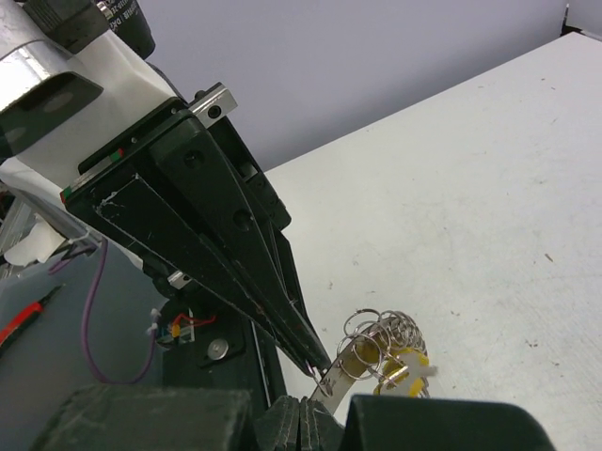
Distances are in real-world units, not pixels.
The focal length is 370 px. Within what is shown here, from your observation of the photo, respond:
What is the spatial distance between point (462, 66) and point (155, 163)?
30.03 inches

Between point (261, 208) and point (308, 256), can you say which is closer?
point (261, 208)

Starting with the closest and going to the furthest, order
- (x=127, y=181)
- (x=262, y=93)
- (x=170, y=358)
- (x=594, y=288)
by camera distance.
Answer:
1. (x=127, y=181)
2. (x=594, y=288)
3. (x=170, y=358)
4. (x=262, y=93)

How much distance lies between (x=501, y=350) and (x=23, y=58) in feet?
1.421

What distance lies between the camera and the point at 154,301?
1.926 ft

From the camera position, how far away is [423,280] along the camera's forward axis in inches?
17.94

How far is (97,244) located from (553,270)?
726mm

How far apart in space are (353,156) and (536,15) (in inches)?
17.88

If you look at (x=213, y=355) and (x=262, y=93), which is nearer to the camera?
(x=213, y=355)

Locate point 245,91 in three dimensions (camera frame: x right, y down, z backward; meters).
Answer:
(-0.095, -0.234, -0.651)

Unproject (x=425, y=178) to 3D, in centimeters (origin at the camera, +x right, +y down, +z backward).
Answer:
(19.2, -6.9, -56.1)

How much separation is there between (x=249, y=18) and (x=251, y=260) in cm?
54.1

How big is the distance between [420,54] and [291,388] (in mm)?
619

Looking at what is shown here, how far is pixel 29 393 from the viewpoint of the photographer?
543mm

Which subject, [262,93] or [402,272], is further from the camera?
[262,93]

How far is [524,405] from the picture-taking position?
0.341 metres

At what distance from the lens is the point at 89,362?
0.532 m

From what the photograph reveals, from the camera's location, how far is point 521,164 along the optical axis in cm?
51.9

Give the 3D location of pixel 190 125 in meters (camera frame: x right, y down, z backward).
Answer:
(-0.039, -0.035, -0.132)

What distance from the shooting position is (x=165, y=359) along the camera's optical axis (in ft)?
1.664

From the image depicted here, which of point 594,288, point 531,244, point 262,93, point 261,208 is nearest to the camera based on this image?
point 261,208

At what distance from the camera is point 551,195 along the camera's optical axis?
0.472 m

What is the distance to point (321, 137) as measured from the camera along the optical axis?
754 millimetres
